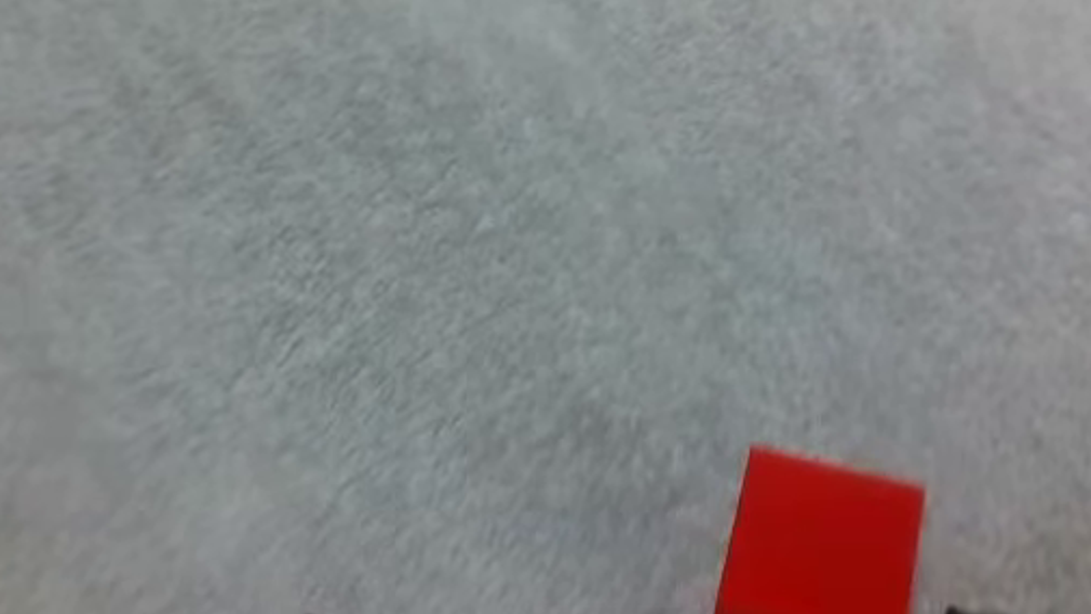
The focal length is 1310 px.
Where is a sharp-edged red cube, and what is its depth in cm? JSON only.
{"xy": [817, 571], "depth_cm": 28.0}
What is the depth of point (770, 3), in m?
0.408
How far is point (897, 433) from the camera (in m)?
0.338
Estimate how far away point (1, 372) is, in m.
0.352
